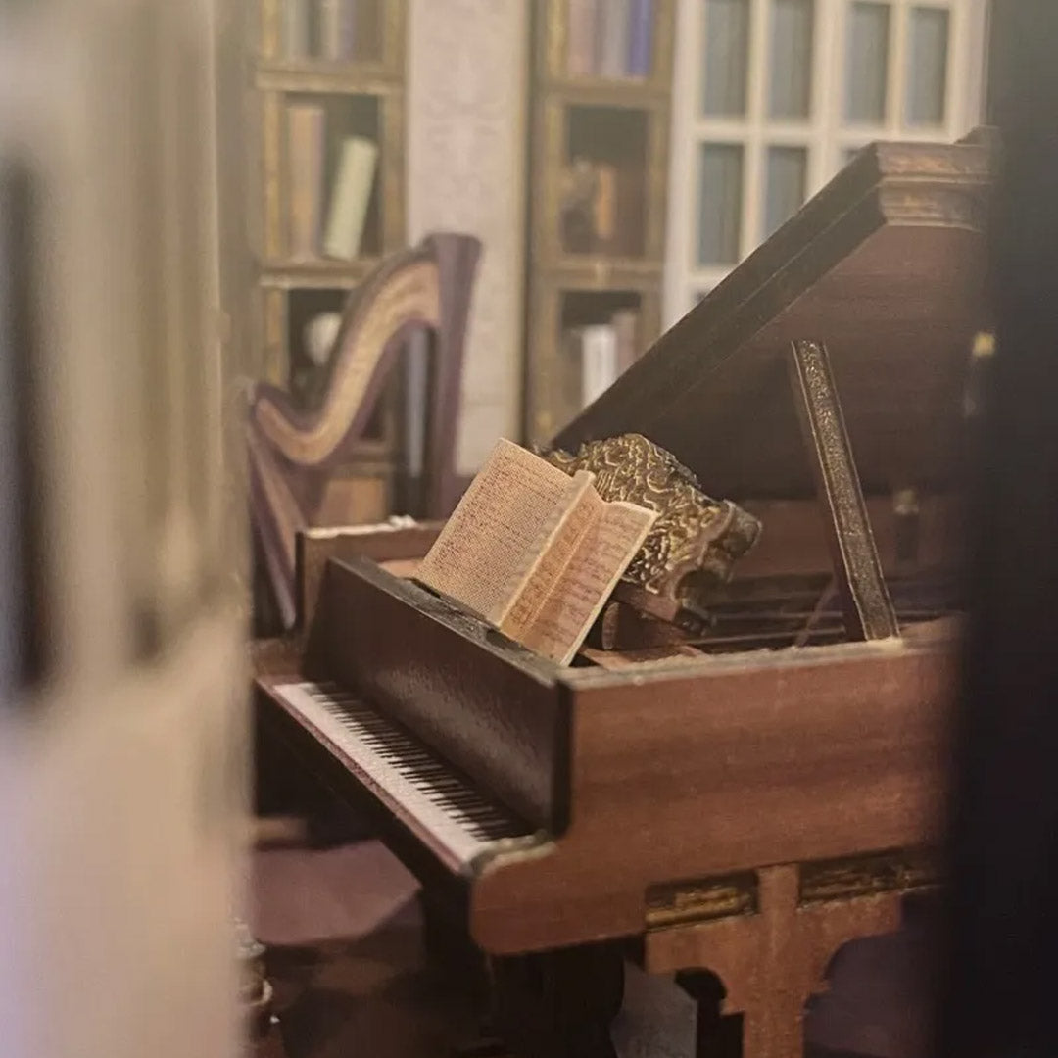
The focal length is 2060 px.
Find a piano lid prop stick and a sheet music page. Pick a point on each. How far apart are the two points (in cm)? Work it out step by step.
Piano lid prop stick: pixel (841, 495), depth ≈ 22.7 cm
Sheet music page: pixel (501, 531), depth ≈ 23.6 cm
Difference in the image plane ≈ 3.8 cm
Depth difference = 23.6 − 22.7 = 0.9 cm
Distance = √(difference in the image plane² + depth difference²) = √(3.8² + 0.9²) = 3.9 cm
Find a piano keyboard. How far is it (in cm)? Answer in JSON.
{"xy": [404, 774], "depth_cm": 23.0}
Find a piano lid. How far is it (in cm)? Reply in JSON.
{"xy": [845, 301], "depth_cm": 22.3}
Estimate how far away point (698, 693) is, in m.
0.205
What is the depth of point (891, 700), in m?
0.214
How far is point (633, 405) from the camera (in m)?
0.242
